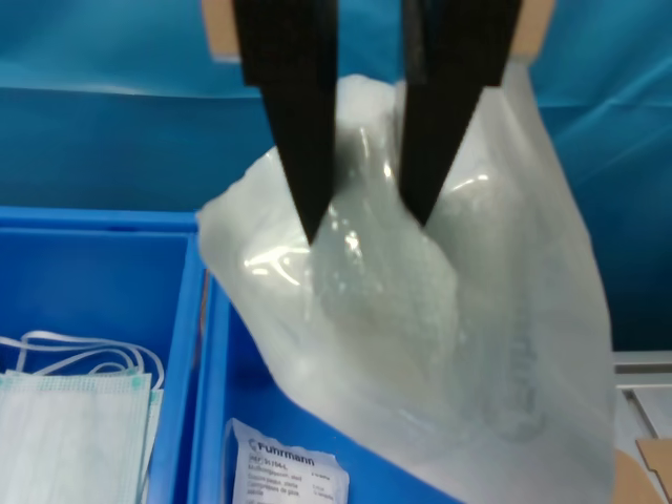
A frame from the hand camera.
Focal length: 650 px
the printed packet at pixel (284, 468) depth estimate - 0.331 m
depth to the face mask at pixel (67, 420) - 0.367 m
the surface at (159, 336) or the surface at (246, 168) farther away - the surface at (246, 168)
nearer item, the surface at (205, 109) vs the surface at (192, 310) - the surface at (192, 310)
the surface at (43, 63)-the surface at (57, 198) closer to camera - the surface at (43, 63)
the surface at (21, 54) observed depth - 0.410 m
